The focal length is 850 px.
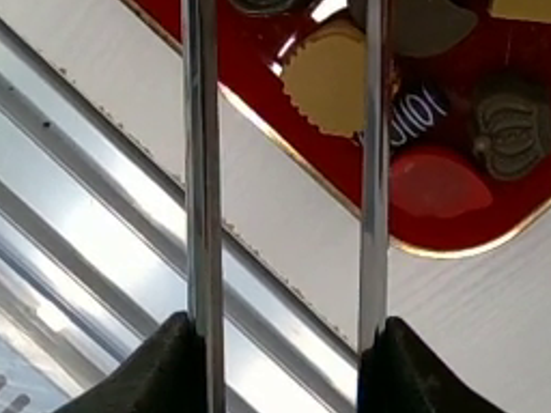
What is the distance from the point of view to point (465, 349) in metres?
0.271

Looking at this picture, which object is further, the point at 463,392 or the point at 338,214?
the point at 338,214

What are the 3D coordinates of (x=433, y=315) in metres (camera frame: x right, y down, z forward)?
(0.051, 0.035, 0.268)

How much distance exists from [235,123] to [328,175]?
37 mm

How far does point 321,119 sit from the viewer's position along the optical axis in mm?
229

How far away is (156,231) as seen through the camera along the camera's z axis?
27.7 cm

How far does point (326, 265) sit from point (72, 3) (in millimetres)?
111

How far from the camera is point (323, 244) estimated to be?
0.876ft

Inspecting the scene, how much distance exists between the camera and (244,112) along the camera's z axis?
0.241 m

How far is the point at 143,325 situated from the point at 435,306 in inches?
3.95

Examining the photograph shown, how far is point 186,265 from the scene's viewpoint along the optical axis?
0.277 meters

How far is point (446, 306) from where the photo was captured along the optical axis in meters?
0.266

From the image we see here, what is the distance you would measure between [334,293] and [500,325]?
0.054 m

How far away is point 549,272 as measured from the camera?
0.836ft

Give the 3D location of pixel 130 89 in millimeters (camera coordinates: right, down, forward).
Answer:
(-44, -36, 260)

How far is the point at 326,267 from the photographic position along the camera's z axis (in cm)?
27.0

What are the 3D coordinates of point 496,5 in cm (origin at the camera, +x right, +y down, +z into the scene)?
(5.5, -5.0, 21.0)
